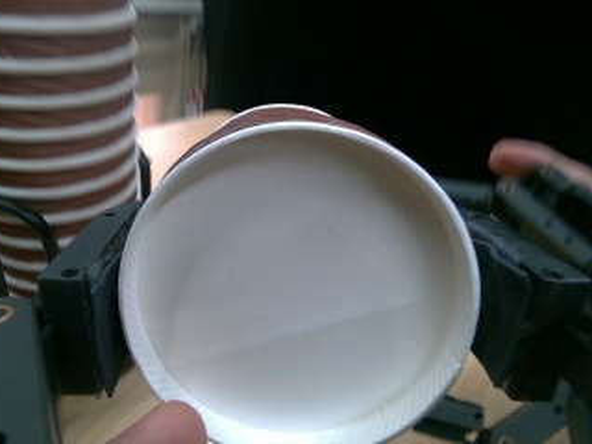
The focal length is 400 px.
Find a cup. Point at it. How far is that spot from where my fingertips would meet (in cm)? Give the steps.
Where the fingertips would meet: pixel (280, 248), depth ~ 11.4 cm
Cup: pixel (298, 291), depth ~ 8.5 cm
Ahead = object depth - fingertip depth = 8.5 - 11.4 = -2.9 cm
Right of the fingertips ~ 0.2 cm
Down from the fingertips ~ 0.7 cm
Distance = sqrt(ahead**2 + right**2 + down**2) = sqrt((-2.9)**2 + 0.2**2 + 0.7**2) = 3.0 cm
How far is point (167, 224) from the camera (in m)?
0.08
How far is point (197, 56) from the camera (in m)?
1.86
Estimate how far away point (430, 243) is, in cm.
8.1
